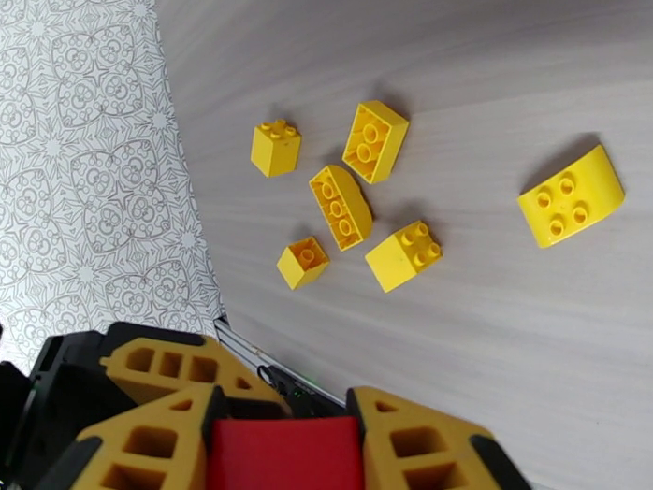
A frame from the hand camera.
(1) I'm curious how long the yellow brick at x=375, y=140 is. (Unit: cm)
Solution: 5.3cm end to end.
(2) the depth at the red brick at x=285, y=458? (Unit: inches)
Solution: Somewhere near 2.7in.
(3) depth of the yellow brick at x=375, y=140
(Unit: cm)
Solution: Roughly 25.6cm from the viewpoint.
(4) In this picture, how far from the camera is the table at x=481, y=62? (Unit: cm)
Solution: About 19.4cm from the camera.
